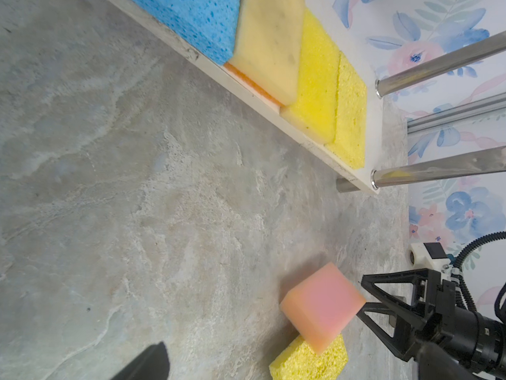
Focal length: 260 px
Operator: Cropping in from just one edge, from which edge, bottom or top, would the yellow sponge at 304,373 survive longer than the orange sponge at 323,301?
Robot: Top.
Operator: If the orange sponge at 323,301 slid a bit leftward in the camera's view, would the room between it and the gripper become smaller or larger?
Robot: Smaller.
